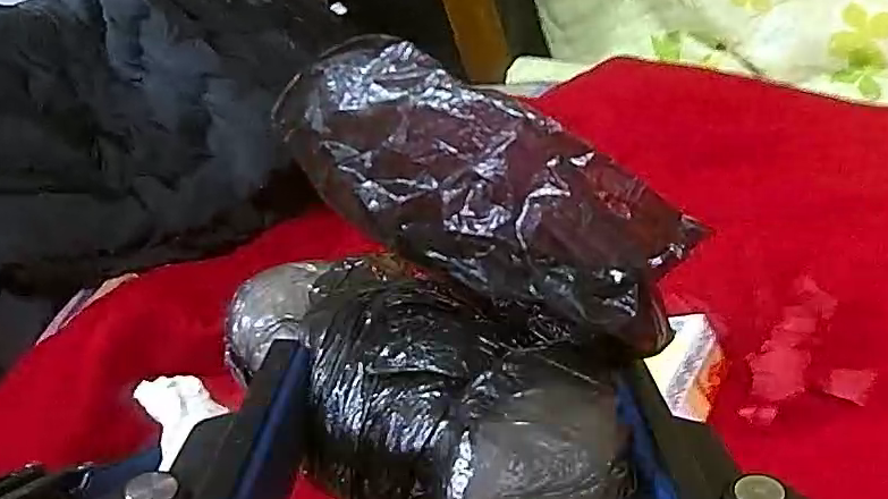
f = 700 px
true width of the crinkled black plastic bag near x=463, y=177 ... 3.2 centimeters.
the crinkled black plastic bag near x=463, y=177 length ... 7.4 centimeters.
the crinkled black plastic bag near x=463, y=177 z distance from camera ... 11.6 centimeters.
